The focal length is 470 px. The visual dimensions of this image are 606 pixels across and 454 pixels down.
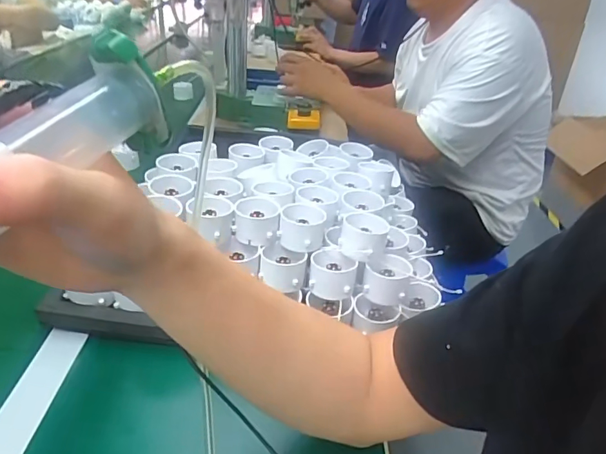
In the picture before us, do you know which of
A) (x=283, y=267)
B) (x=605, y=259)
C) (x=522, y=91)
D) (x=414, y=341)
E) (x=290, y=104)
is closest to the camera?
(x=605, y=259)

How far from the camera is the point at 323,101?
43.50 inches

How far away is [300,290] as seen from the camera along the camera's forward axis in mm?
502

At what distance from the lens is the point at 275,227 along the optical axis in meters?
0.511

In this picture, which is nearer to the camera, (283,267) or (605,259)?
(605,259)

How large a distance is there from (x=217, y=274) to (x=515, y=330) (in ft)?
0.609

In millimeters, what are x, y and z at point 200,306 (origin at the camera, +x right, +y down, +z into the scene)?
(-58, 45, 268)

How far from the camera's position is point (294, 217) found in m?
0.519

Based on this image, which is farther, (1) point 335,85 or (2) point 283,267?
(1) point 335,85

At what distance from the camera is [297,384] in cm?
32.1

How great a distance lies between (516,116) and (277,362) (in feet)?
2.864

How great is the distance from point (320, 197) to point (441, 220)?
1.913ft

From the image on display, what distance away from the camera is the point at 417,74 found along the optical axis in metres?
1.103

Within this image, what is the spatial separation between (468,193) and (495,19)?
367 mm

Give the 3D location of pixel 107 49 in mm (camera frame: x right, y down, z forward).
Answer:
(-75, -68, 182)

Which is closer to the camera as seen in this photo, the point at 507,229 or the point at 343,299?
the point at 343,299

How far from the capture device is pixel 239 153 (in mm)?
654

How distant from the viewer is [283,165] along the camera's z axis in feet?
2.065

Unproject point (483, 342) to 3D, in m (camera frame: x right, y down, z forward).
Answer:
(0.117, 0.074, 0.306)

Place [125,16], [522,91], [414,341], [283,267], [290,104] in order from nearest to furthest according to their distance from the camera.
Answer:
[414,341] < [283,267] < [522,91] < [290,104] < [125,16]

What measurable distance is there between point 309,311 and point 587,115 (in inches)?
95.79

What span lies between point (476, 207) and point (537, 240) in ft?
4.427

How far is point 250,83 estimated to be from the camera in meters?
1.216
